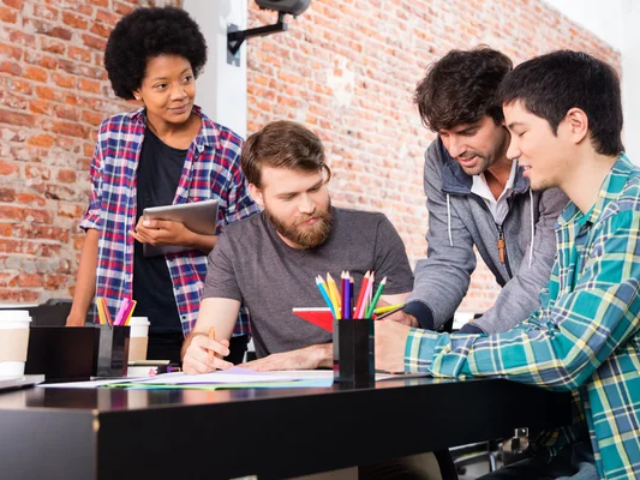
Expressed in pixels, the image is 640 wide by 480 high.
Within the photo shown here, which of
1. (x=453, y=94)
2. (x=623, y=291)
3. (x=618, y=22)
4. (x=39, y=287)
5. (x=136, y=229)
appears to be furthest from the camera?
(x=618, y=22)

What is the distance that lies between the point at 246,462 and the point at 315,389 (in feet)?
0.78

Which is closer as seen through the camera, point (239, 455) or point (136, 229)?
point (239, 455)

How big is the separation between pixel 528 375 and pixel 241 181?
1.63 m

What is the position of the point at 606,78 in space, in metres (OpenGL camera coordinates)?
(0.56, 0.32, -1.68)

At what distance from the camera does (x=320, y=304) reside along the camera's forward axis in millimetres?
2317

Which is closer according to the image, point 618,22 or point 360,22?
point 360,22

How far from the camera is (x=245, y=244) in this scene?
2.39 m

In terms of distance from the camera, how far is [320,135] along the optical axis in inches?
224

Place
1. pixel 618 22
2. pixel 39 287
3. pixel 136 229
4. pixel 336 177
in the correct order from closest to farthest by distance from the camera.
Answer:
1. pixel 136 229
2. pixel 39 287
3. pixel 336 177
4. pixel 618 22

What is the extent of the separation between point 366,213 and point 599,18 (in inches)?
288

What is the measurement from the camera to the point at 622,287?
4.45 ft

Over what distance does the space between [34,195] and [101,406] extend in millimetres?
3263

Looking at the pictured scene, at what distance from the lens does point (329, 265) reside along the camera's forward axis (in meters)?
2.35

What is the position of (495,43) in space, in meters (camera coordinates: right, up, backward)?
(1.53, 1.71, -7.50)

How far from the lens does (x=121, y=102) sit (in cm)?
433

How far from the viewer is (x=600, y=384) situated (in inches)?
57.2

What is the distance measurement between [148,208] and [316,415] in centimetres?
164

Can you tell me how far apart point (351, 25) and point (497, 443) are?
305 centimetres

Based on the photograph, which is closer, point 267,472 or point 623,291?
point 267,472

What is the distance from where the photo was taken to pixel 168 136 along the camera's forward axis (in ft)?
9.33

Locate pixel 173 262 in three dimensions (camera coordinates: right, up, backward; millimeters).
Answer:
(-456, -69, -2690)

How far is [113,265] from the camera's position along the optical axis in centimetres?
272
